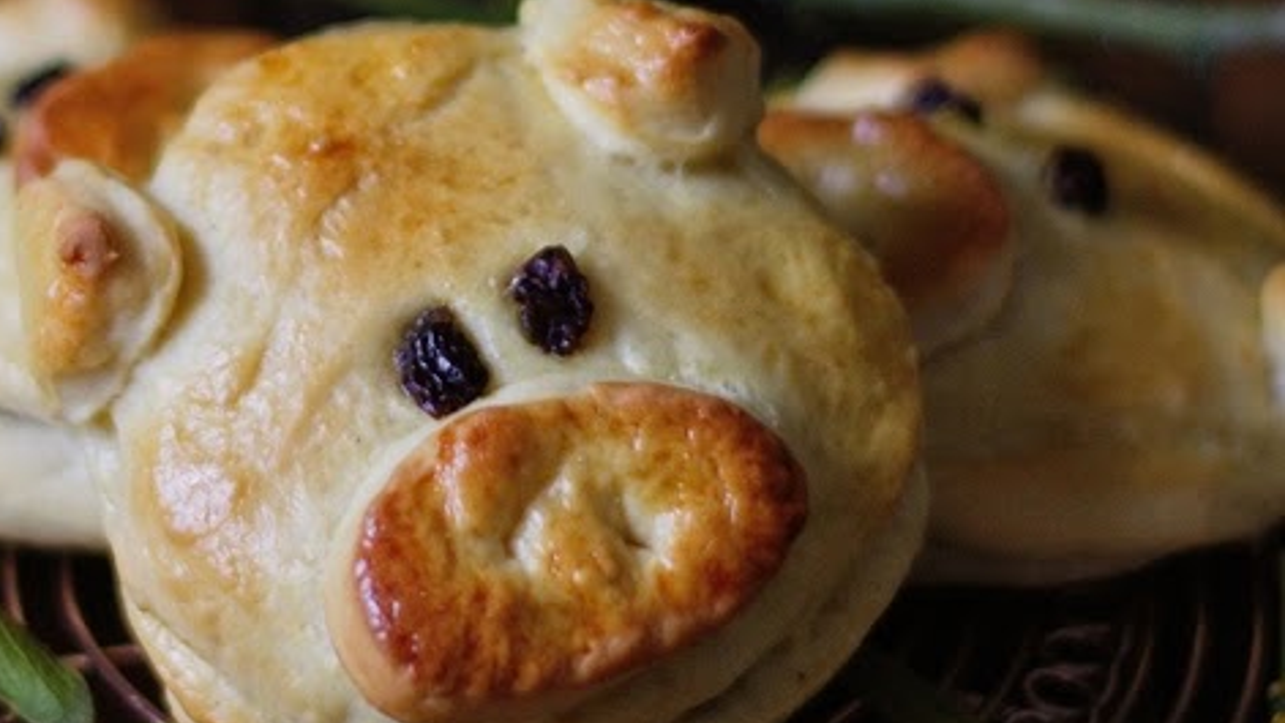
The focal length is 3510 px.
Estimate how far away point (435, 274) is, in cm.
33.5
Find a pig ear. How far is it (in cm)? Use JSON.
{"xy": [91, 279], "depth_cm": 33.5}
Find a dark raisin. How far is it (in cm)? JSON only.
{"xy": [552, 301], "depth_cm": 33.2}
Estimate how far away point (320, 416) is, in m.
0.33
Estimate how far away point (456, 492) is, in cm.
31.8
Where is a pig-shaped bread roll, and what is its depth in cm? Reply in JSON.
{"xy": [495, 418], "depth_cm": 32.1}
